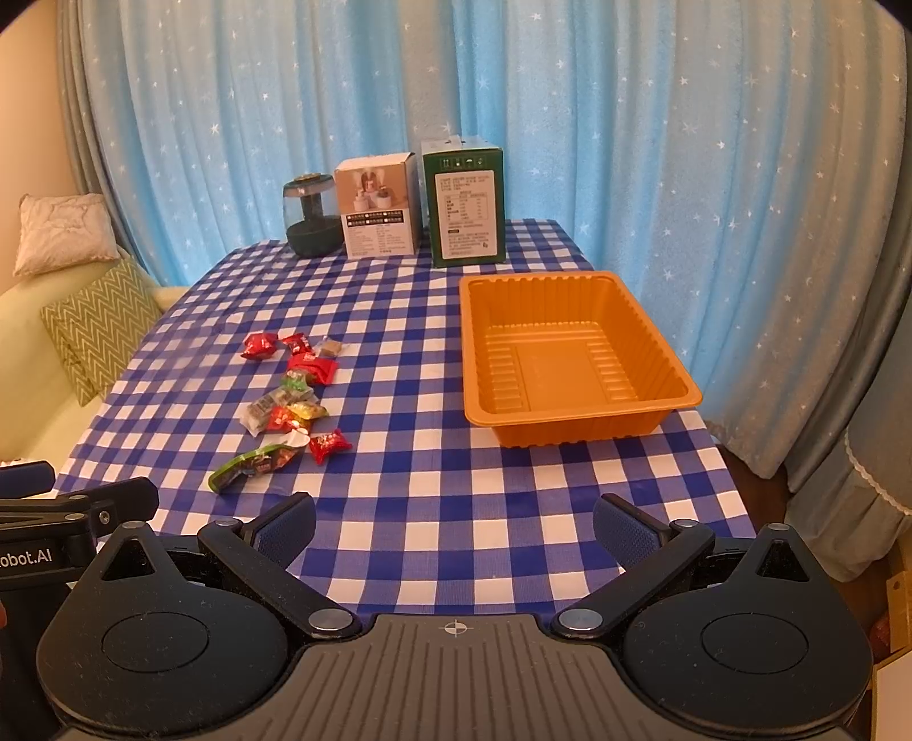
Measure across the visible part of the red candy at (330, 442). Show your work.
Physical size ≈ 3.5 cm
Endpoints: (311, 453), (343, 436)
Size in pixels = √((343 - 311)² + (453 - 436)²) = 36 px
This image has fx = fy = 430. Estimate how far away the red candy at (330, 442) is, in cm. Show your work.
Distance from the camera = focal length · physical size / size in pixels = 430 · 3.5 / 36 = 41.8 cm
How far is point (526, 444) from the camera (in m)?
0.388
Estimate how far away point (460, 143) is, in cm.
65.6
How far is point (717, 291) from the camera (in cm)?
90.7
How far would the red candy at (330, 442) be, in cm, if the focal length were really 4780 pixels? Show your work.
Distance from the camera = focal length · physical size / size in pixels = 4780 · 3.5 / 36 = 464.7 cm
